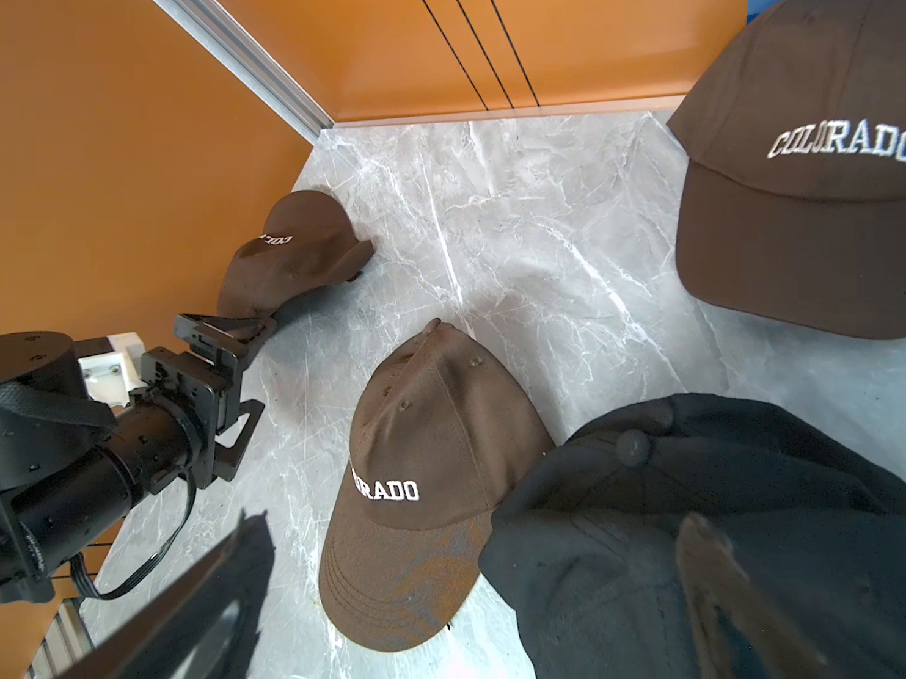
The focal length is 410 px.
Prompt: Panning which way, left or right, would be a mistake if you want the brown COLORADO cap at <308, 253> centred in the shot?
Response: right

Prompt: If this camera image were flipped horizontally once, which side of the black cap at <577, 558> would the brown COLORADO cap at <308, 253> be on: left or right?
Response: right

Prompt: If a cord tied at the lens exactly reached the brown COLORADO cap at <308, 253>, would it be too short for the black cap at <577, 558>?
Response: no

